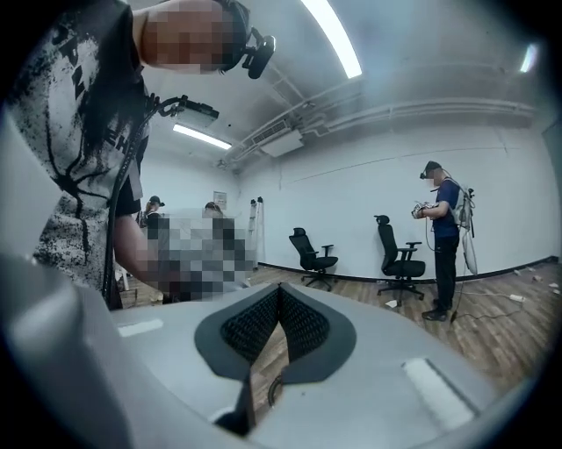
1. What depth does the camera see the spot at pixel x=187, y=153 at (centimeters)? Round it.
around 292 centimeters
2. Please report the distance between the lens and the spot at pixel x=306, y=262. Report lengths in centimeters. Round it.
around 225 centimeters
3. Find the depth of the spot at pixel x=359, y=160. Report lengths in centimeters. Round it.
around 216 centimeters
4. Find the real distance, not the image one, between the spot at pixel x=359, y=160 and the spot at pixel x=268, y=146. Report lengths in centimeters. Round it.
around 193 centimeters
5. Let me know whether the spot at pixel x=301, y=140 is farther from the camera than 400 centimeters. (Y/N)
N
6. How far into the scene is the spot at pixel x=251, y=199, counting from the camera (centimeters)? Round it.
around 398 centimeters
